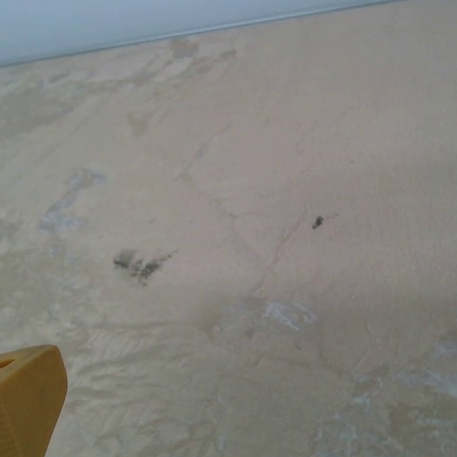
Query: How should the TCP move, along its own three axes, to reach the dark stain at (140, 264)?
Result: 6.8 centimeters to the left, 3.9 centimeters down, 11.0 centimeters forward
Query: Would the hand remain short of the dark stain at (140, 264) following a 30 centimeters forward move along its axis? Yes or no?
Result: No
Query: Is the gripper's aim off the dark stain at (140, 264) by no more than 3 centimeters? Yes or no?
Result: No
